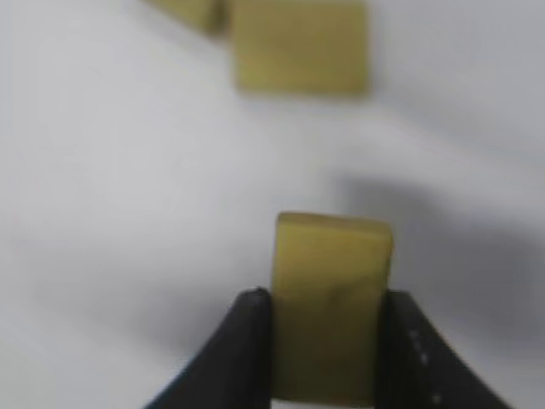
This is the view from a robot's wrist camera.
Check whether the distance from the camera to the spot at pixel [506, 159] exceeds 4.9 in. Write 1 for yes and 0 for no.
1
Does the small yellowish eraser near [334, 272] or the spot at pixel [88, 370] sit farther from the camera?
The spot at pixel [88, 370]
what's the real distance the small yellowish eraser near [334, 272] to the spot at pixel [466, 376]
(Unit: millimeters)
33 mm
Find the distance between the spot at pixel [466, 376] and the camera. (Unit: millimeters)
87 mm
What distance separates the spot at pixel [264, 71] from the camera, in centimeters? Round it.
16 cm
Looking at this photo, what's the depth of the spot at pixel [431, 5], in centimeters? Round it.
16 cm
